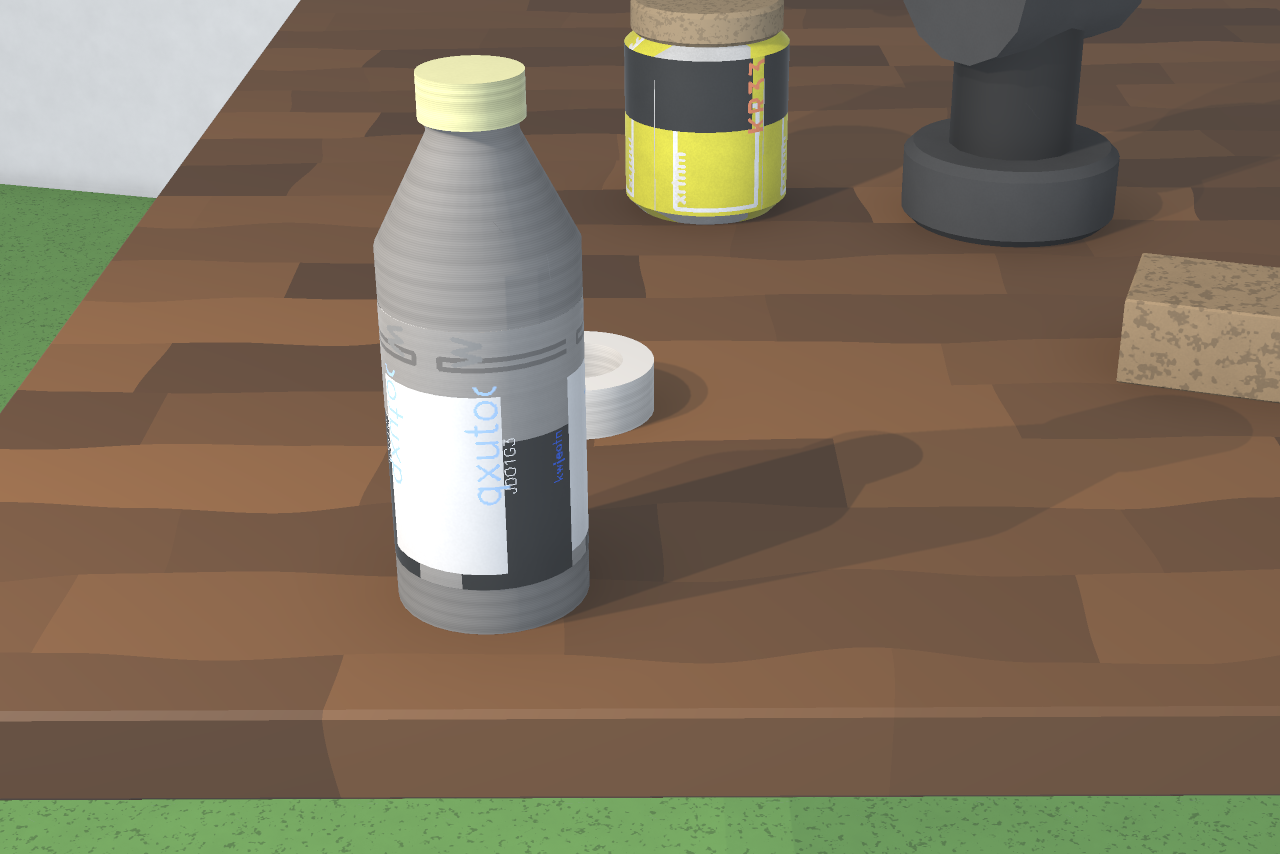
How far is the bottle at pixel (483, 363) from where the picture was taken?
about 52.2 centimetres
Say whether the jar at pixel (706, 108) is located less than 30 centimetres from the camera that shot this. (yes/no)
no
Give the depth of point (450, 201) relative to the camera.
about 51.2 centimetres
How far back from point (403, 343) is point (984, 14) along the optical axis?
about 28.6 centimetres
